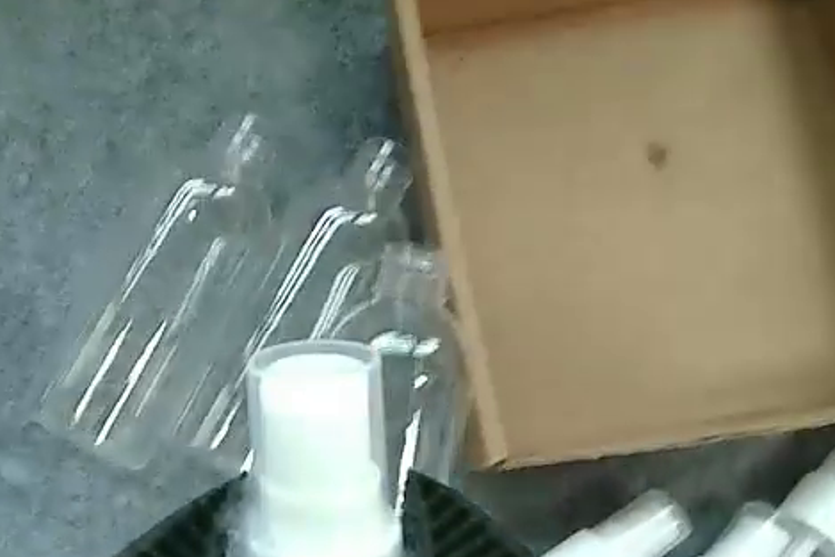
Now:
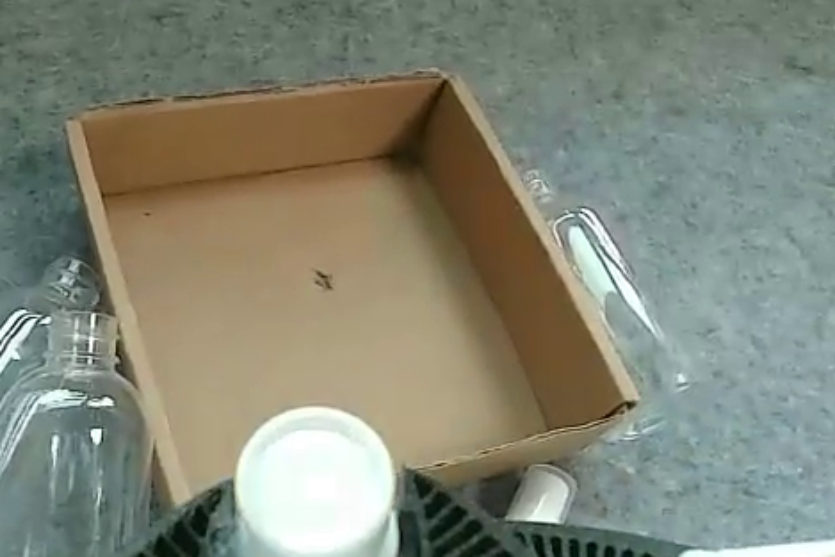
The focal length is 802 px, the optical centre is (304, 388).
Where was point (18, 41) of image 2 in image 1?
out of view
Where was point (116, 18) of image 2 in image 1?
out of view
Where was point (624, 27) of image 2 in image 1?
out of view
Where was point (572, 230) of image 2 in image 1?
out of view
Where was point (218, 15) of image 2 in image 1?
out of view
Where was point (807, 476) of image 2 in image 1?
out of view
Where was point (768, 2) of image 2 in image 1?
out of view
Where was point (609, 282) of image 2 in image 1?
out of view
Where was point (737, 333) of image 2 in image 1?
out of view
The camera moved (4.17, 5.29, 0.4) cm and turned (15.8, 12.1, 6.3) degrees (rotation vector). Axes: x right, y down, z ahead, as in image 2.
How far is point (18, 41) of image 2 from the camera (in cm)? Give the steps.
Same point in image 1: out of view, so can't triangulate
Depth ≈ 31.0 cm
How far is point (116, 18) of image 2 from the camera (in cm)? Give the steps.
Same point in image 1: out of view, so can't triangulate
Depth ≈ 32.2 cm
